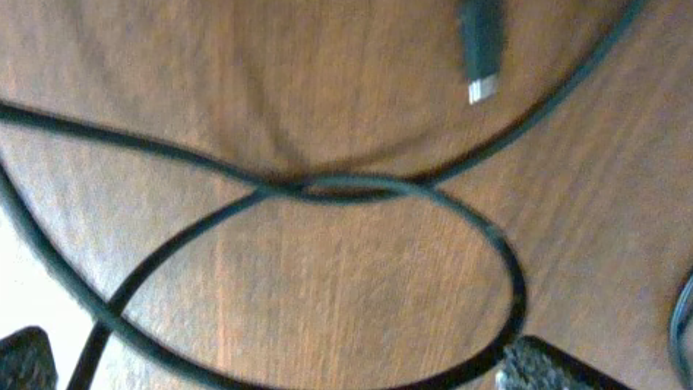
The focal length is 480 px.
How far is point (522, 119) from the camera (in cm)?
15.6
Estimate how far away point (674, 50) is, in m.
0.153
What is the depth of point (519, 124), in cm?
15.7
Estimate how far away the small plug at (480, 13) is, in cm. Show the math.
Actual size ≈ 1.2 cm
Edges: (461, 15), (499, 12)
Apparent size = √((499 − 461)² + (15 − 12)²) = 38 px
Distance = focal length × actual size ÷ apparent size = 480 × 1.2 ÷ 38 = 15.2 cm
